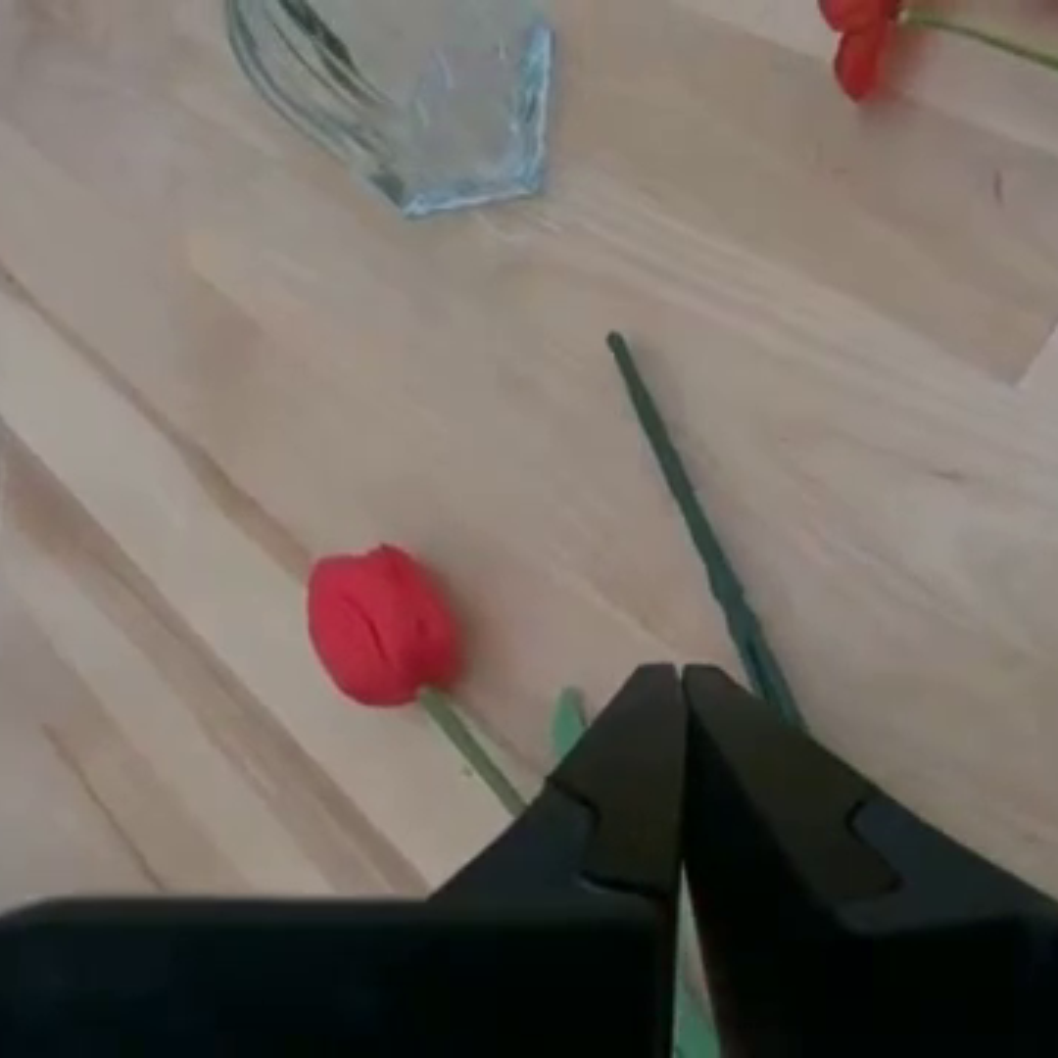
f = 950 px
Is the red tulip bud at x=386, y=630 or is the blue textured vase the farther one from the camera? Format: JSON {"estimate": "blue textured vase"}
Does the red tulip bud at x=386, y=630 surpass 87 millimeters in width? Format: JSON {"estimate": false}
Can you measure the blue textured vase at x=409, y=77 to the red tulip bud at x=386, y=630? (in mm) Format: JSON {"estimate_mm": 173}
